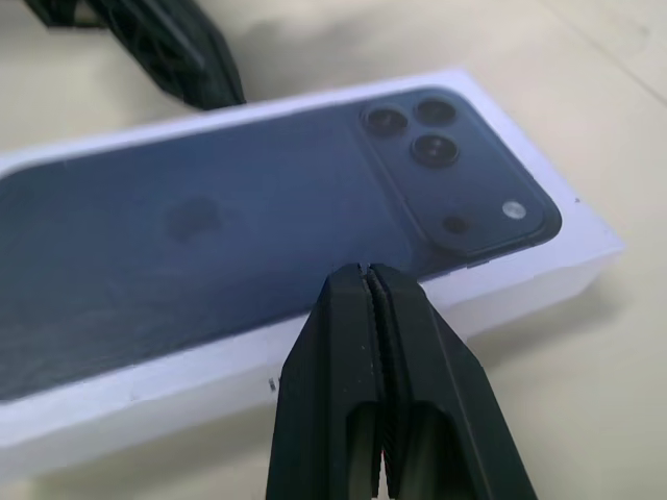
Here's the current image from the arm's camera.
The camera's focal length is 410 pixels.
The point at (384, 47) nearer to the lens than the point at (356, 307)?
no

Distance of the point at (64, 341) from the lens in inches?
3.6in

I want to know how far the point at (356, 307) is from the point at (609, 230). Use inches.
3.3in

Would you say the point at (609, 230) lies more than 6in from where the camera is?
no

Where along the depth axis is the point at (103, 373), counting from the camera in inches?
3.4in

